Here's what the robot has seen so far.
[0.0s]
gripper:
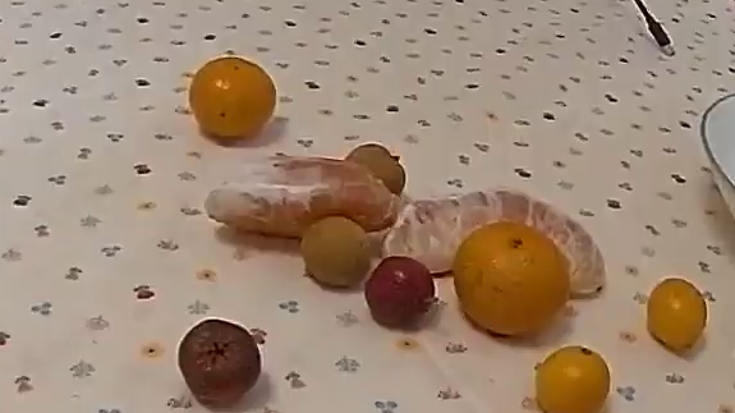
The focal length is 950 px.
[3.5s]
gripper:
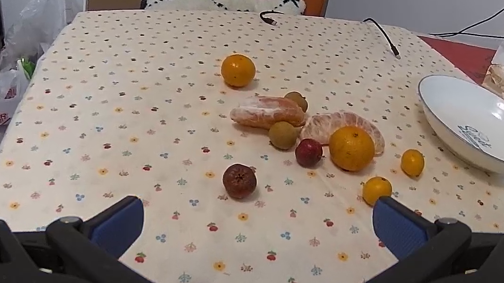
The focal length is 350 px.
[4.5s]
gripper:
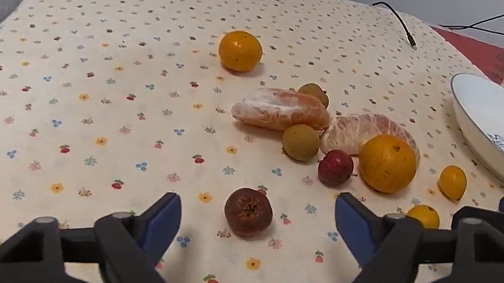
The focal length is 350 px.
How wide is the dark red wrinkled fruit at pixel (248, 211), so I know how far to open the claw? 2.5 centimetres
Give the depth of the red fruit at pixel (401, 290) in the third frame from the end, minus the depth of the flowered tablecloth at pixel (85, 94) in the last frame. 8.8 centimetres
